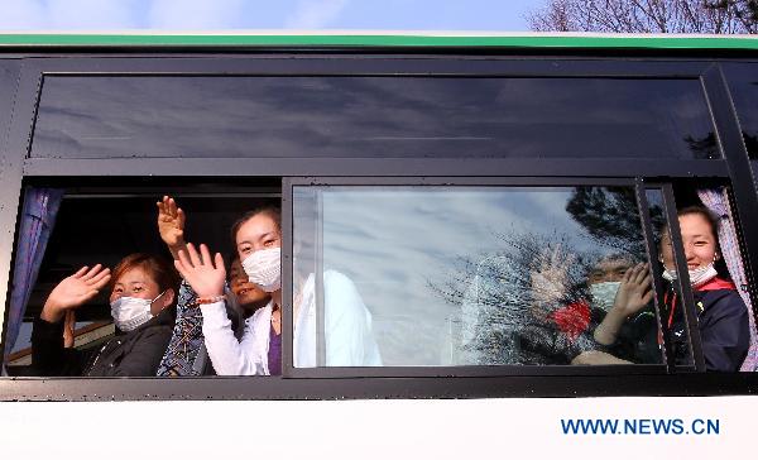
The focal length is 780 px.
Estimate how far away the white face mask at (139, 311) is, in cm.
400.8
